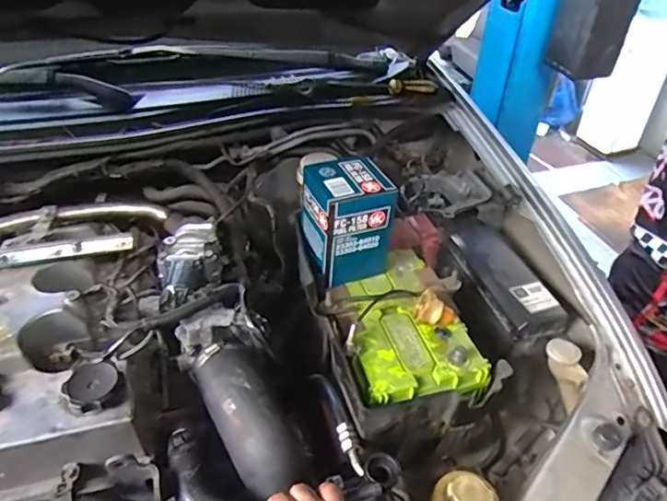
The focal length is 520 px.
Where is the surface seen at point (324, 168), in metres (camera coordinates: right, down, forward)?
(-0.012, -0.115, 0.732)

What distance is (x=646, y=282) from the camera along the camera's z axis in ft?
3.746

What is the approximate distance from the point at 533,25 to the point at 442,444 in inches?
64.33

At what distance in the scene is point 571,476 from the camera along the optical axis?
0.610m

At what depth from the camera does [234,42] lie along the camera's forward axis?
92.7 centimetres

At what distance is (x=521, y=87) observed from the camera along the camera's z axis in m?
2.011

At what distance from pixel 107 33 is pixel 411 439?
69.9 cm

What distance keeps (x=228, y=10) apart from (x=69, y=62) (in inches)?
12.51

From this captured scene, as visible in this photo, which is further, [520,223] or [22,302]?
[520,223]

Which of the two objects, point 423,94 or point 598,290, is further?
point 423,94

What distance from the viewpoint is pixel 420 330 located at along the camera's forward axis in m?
0.719

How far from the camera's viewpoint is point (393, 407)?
630 mm

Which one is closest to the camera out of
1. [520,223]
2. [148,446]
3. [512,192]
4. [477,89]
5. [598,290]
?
[148,446]

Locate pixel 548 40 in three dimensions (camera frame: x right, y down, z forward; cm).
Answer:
(77.3, -75.3, 188.4)

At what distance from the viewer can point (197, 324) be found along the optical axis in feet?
2.291

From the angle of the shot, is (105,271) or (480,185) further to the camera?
(480,185)

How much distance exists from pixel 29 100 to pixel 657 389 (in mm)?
1026

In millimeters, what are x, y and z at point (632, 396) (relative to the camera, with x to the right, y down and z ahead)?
(391, 191, 685)

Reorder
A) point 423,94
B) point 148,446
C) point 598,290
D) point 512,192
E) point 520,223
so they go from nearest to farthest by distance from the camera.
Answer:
point 148,446 < point 598,290 < point 512,192 < point 520,223 < point 423,94

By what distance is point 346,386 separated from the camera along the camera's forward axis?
670mm

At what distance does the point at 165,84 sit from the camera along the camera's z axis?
3.109 feet

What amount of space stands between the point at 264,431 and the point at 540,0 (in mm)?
1776

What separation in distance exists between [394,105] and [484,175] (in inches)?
8.84
